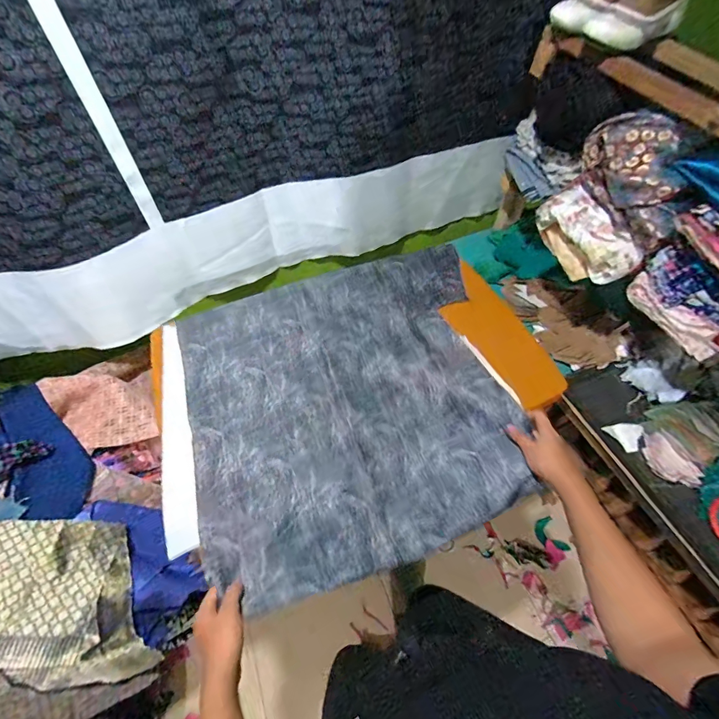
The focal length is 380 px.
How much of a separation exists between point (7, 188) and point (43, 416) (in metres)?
0.420

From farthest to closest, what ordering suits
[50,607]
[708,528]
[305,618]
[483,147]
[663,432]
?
[305,618], [483,147], [663,432], [708,528], [50,607]

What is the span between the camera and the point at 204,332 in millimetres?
821

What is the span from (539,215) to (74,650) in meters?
1.134

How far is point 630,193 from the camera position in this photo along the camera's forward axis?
662 mm

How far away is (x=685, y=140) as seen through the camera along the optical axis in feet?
2.004

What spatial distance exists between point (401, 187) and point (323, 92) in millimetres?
320

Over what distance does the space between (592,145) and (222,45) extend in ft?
2.167

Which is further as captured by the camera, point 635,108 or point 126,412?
point 126,412

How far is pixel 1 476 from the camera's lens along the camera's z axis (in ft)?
2.258

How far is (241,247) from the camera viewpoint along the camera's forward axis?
990mm

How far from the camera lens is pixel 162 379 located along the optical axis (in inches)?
29.54

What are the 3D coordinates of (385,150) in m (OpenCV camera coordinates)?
(0.061, -0.494, 0.911)

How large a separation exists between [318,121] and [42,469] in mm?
863

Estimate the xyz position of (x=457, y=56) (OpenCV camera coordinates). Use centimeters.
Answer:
(21.1, -65.6, 83.3)

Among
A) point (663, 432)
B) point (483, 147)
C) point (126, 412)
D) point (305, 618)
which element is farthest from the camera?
point (305, 618)

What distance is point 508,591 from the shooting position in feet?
3.918

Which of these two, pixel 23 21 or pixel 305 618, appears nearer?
pixel 23 21

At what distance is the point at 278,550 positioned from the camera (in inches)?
21.71

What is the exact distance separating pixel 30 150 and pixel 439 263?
2.607 feet

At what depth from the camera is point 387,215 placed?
1063 mm

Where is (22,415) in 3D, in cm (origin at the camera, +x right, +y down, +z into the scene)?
(-65.4, 10.9, 74.8)

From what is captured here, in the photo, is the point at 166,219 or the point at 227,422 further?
the point at 166,219
